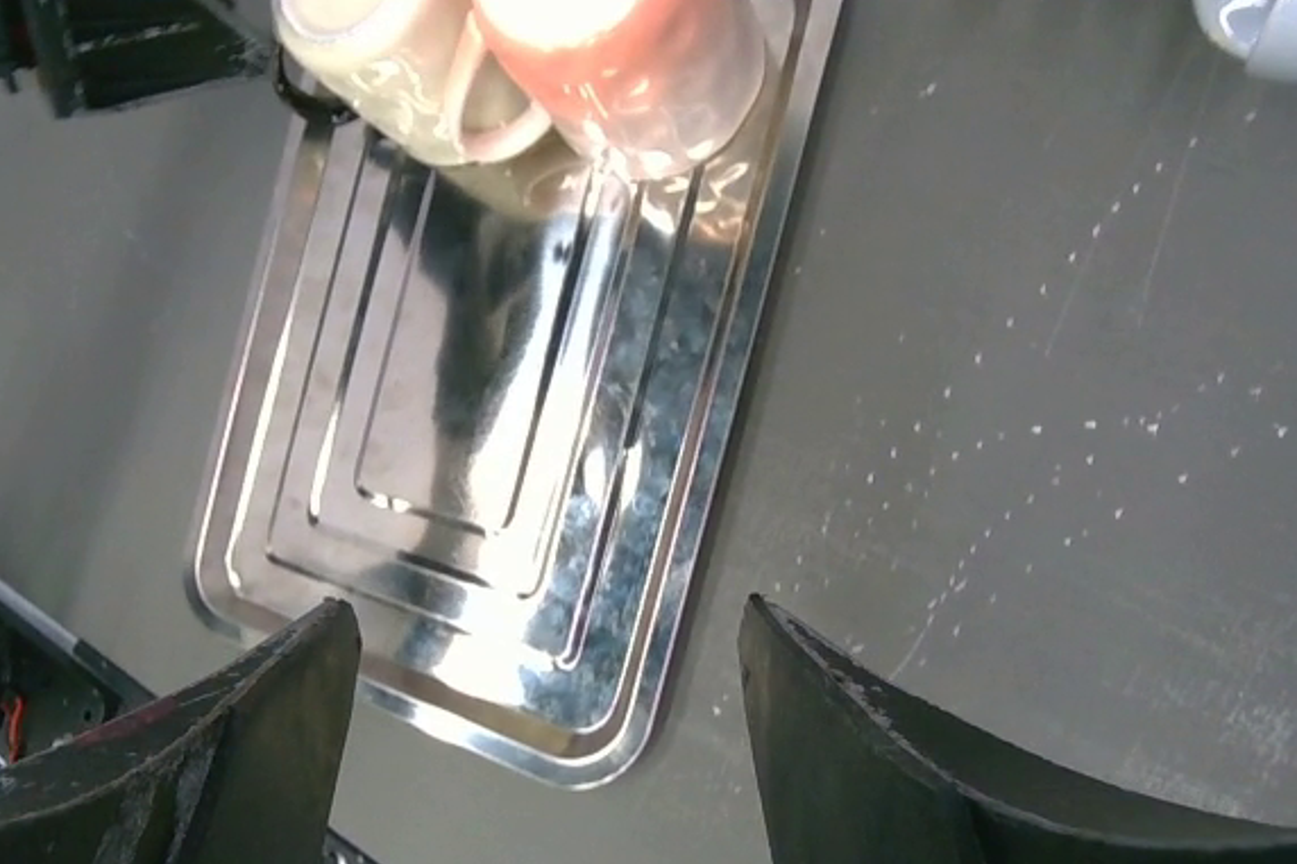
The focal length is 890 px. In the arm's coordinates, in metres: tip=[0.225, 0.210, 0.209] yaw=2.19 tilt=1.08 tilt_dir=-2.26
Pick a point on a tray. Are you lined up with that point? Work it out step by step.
Tray: at (493, 361)
Where the gripper would land if it went straight down: (790, 629)
Error right in the image ≈ -0.125 m
Error up in the image ≈ 0.115 m
Image right, in the arm's axes = (cos(yaw), sin(yaw)) = (cos(2.19), sin(2.19)) = (-0.580, 0.814)
Image up, in the arm's axes = (-sin(yaw), cos(yaw)) = (-0.814, -0.580)
Move = error right * image right + error up * image up = -0.125 * (-0.580, 0.814) + 0.115 * (-0.814, -0.580) = (-0.021, -0.168) m
New position = tip + move = (0.225, 0.210) + (-0.021, -0.168) = (0.204, 0.042) m
Length of the move = sqrt((-0.021)^2 + (-0.168)^2) = 0.169 m
Lined up (within 0.02 m)? 0.169 >= 0.02, so no
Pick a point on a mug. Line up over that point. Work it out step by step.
Mug: at (633, 44)
Where the gripper would land if it went straight down: (790, 629)
Error right in the image ≈ -0.026 m
Error up in the image ≈ 0.184 m
Image right, in the arm's axes = (cos(yaw), sin(yaw)) = (cos(2.19), sin(2.19)) = (-0.580, 0.814)
Image up, in the arm's axes = (-sin(yaw), cos(yaw)) = (-0.814, -0.580)
Move = error right * image right + error up * image up = -0.026 * (-0.580, 0.814) + 0.184 * (-0.814, -0.580) = (-0.135, -0.128) m
New position = tip + move = (0.225, 0.210) + (-0.135, -0.128) = (0.090, 0.082) m
Length of the move = sqrt((-0.135)^2 + (-0.128)^2) = 0.186 m
Lined up before moving (within 0.02 m)? 0.186 >= 0.02, so no
